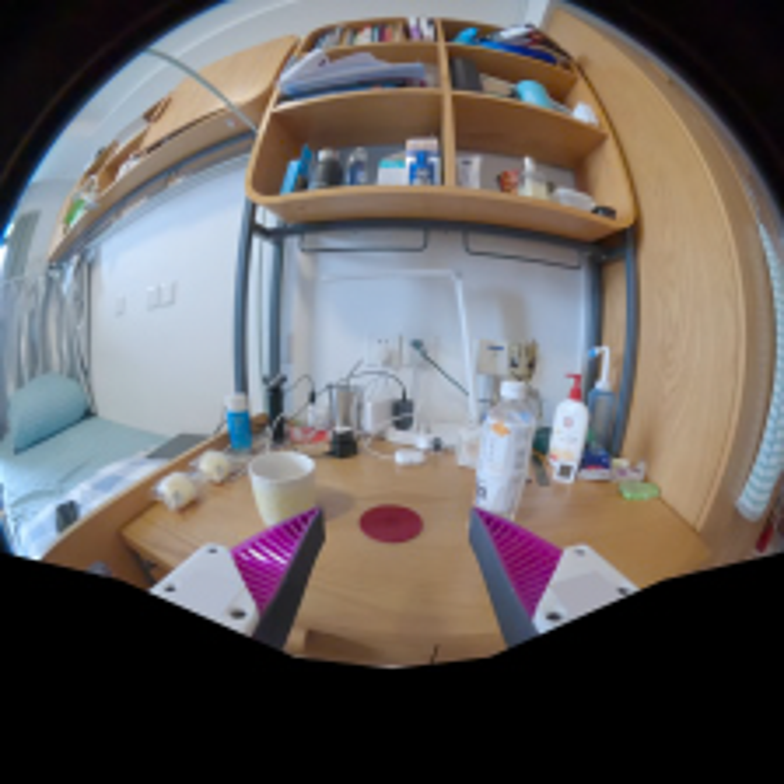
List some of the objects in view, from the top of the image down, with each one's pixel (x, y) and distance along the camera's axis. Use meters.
clear plastic bottle: [358, 159], 0.475 m
clear plastic bottle: [533, 183], 0.409 m
blue bottle: [600, 400], 0.561 m
black power adapter: [404, 407], 0.690 m
white pump bottle: [572, 414], 0.513 m
clear plastic bottle: [509, 428], 0.299 m
blue bottle: [239, 432], 0.542 m
white wrapped ball: [215, 467], 0.438 m
white cup: [281, 484], 0.336 m
green soap dish: [638, 488], 0.400 m
white wrapped ball: [176, 491], 0.346 m
dark red round coaster: [386, 523], 0.393 m

